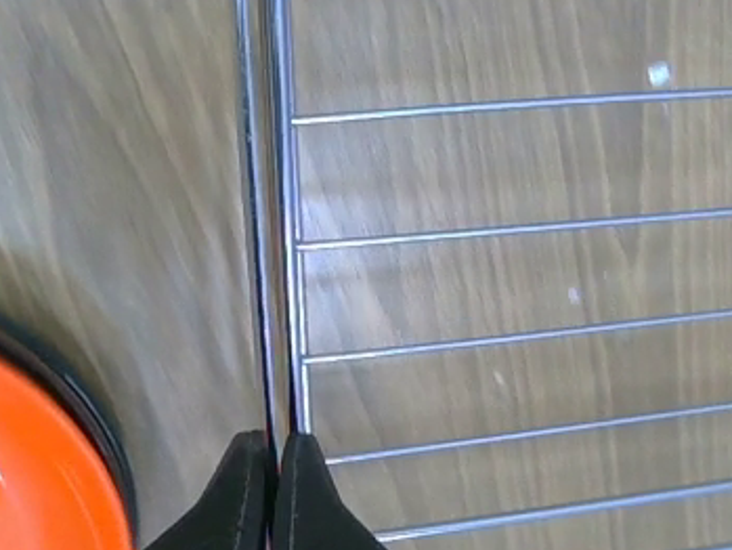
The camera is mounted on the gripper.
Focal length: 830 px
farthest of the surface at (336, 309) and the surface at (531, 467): surface at (531, 467)
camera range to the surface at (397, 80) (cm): 22
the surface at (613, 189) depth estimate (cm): 24
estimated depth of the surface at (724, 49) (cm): 24
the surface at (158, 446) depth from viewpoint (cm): 24
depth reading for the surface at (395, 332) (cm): 24
